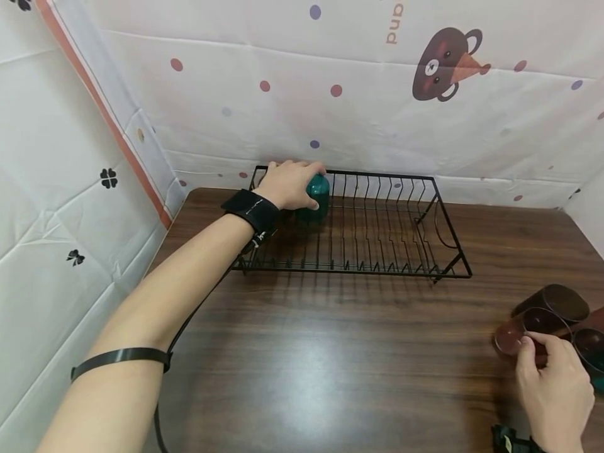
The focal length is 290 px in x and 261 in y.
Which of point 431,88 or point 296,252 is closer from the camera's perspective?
point 431,88

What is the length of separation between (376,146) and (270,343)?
459mm

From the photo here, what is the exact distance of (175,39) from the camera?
0.460 meters

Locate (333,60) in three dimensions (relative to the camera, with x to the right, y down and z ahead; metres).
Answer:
(0.050, -0.287, 0.450)

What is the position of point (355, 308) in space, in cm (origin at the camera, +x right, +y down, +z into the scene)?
(10.0, 17.0, 53.9)

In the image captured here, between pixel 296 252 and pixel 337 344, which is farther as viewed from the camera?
pixel 296 252

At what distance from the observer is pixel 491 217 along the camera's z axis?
2.358 feet

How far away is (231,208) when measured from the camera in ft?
1.368

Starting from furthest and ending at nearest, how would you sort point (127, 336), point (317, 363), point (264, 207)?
point (317, 363) > point (264, 207) > point (127, 336)

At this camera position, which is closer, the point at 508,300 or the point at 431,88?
the point at 431,88

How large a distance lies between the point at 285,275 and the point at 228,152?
319mm

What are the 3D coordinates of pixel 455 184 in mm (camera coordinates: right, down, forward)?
(375, -113, 676)

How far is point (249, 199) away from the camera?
0.427 metres

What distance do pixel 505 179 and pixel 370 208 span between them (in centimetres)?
33.9

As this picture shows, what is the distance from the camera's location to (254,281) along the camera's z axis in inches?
23.07

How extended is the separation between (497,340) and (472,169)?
399 mm

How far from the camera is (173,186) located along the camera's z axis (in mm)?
738

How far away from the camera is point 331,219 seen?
2.106 ft

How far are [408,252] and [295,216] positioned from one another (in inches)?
10.14

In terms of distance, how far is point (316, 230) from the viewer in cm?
63.0

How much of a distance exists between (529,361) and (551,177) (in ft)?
1.686

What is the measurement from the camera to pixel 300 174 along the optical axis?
0.499 m

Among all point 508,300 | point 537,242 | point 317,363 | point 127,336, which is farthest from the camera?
point 537,242
